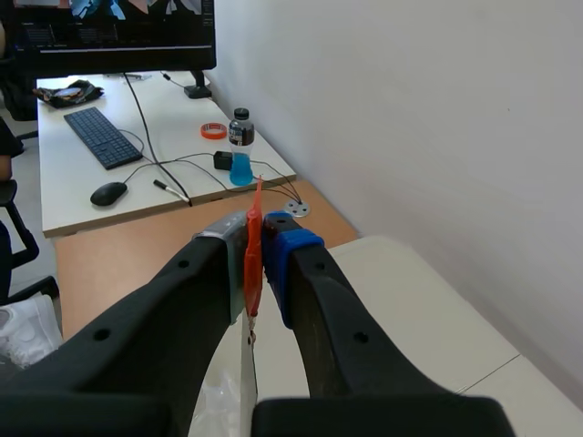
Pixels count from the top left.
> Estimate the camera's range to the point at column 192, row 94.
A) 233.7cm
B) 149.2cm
B)
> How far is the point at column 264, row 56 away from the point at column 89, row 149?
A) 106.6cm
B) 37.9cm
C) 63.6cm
C)
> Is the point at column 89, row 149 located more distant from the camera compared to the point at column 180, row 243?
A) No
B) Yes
B)
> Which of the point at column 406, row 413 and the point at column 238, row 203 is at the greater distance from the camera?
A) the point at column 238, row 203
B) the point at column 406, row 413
A)
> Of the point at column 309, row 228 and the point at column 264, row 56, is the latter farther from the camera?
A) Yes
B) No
A)
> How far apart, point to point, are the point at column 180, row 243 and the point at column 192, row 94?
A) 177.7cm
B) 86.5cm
B)
